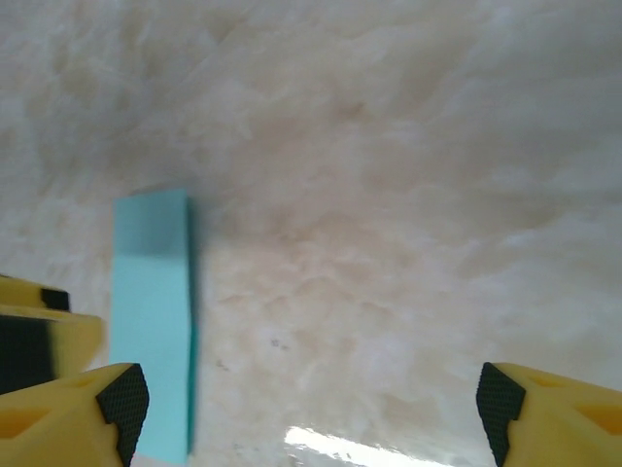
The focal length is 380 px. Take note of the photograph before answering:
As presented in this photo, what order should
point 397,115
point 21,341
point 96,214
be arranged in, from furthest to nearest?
point 96,214 → point 397,115 → point 21,341

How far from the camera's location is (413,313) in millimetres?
203

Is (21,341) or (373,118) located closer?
(21,341)

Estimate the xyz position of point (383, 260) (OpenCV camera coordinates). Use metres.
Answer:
(0.040, 0.013, 0.214)

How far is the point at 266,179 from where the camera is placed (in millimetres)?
262

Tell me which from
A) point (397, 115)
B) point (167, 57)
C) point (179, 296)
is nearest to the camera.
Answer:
point (397, 115)

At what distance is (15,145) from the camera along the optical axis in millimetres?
478

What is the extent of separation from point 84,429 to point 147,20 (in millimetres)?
385

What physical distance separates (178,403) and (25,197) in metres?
0.34

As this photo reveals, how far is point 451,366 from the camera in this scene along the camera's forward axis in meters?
0.19

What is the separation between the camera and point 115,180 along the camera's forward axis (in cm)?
35.6

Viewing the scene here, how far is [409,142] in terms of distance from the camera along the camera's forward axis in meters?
0.21

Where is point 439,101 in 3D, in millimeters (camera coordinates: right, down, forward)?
(69, -73, 205)

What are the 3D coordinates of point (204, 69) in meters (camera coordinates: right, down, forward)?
(-0.086, -0.135, 0.305)

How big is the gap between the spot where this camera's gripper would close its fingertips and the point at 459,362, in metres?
0.12

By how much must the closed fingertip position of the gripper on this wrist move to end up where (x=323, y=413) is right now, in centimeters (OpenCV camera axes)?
(0.6, 6.8, 13.2)

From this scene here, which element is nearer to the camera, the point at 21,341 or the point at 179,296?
the point at 21,341

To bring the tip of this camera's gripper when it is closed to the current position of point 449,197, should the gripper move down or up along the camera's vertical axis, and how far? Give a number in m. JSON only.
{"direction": "up", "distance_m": 0.056}

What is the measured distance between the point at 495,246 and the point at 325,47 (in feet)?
0.54

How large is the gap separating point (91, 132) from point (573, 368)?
43.6 centimetres

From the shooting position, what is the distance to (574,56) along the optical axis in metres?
0.17

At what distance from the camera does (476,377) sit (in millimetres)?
184

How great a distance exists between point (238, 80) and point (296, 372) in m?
0.21

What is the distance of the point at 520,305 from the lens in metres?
0.18

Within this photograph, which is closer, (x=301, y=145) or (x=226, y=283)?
(x=301, y=145)

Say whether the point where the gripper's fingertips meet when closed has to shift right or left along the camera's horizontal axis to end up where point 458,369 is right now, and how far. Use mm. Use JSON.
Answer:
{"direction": "right", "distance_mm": 72}

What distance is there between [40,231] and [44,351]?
0.33 metres
